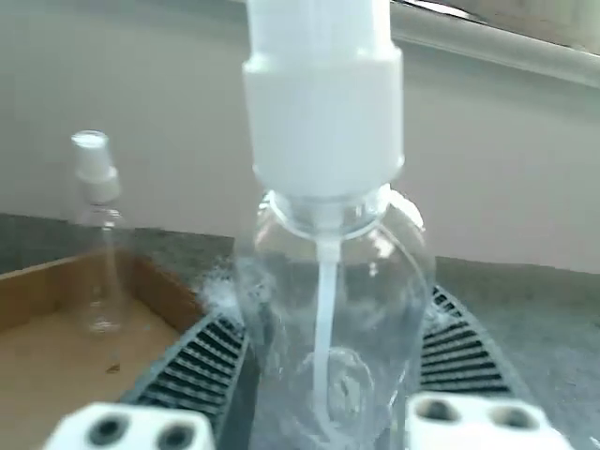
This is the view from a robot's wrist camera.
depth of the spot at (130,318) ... 336 millimeters.
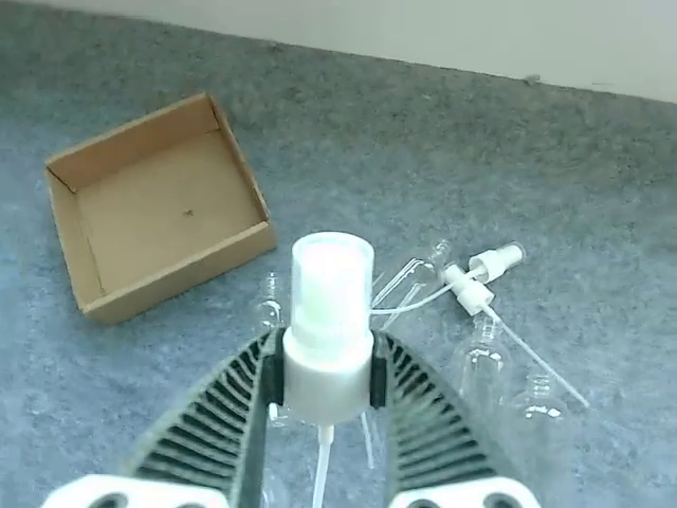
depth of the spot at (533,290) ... 375 millimeters.
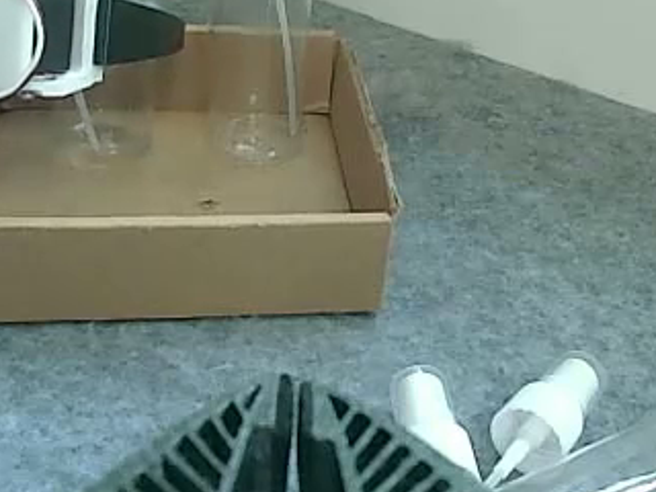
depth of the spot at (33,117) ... 420 millimeters.
